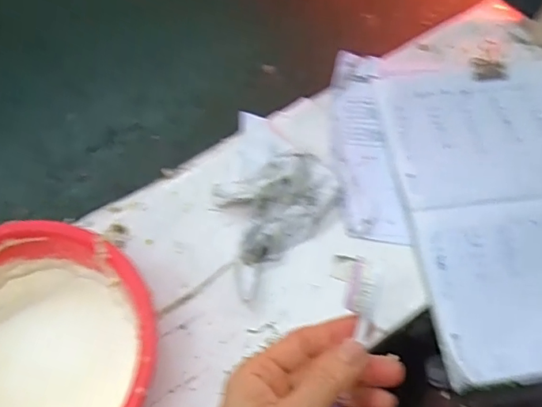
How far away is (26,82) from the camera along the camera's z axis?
596mm

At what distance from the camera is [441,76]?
0.561 m

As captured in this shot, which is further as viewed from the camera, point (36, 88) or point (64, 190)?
point (36, 88)

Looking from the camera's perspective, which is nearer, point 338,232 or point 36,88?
point 338,232

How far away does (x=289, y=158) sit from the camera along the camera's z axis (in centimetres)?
48.4

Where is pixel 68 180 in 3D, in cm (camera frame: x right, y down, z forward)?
(-20.7, -2.4, 53.8)

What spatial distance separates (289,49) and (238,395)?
1.531 ft

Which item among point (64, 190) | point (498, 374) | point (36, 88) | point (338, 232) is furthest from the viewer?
point (36, 88)

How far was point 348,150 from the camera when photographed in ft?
1.707

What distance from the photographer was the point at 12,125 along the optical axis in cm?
57.0

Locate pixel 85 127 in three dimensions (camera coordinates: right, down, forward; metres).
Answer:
(-0.200, -0.083, 0.570)

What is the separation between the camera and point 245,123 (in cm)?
53.1

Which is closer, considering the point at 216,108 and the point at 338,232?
the point at 338,232

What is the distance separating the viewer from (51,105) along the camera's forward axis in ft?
1.911

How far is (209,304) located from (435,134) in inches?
11.02

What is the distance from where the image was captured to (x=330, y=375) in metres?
0.288

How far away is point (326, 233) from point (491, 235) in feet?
0.495

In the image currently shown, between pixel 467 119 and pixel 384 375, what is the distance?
330 mm

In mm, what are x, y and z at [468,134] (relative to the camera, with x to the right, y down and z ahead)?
(199, -70, 531)

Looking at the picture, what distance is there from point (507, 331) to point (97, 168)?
0.420m

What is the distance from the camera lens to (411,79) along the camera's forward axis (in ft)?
1.835

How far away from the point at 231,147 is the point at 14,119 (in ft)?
0.811

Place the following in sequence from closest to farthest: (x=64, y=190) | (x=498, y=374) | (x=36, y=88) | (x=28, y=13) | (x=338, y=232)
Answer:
(x=498, y=374)
(x=338, y=232)
(x=64, y=190)
(x=36, y=88)
(x=28, y=13)
